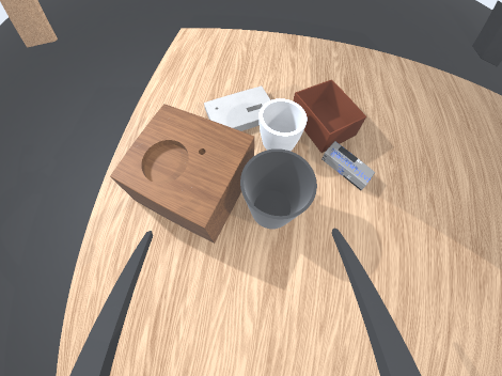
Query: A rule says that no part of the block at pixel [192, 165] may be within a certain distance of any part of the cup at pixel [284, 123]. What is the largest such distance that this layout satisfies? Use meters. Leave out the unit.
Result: 0.026
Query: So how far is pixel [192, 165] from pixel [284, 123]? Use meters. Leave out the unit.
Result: 0.151
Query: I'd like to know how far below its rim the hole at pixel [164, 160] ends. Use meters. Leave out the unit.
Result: 0.009
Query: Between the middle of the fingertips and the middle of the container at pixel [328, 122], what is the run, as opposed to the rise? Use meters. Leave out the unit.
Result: 0.222
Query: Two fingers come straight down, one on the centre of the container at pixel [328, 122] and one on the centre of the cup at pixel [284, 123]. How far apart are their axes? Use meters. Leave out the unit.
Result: 0.074
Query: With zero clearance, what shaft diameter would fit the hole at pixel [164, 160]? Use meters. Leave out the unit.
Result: 0.050
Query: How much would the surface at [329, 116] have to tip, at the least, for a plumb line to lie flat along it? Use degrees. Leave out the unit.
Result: 90
